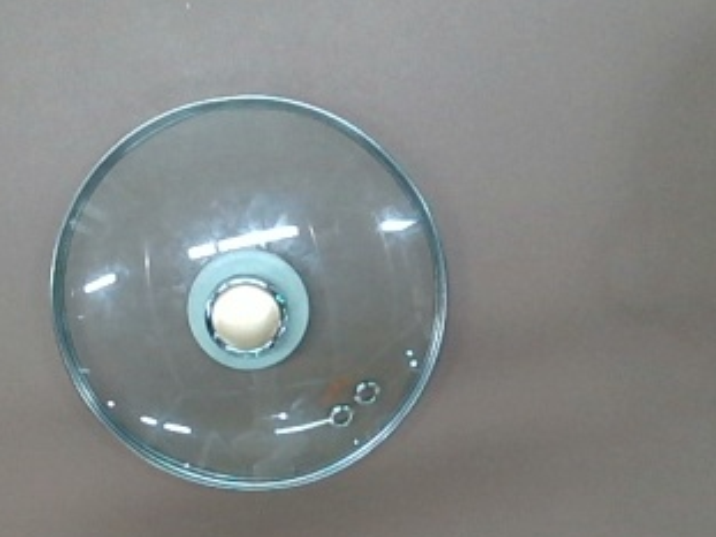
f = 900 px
**Does the lid at (252, 286) measure wider than 100 millimetres across? (yes/no)**
yes

**What's the depth of the lid at (252, 286) in this frame?**
Looks like 505 millimetres.

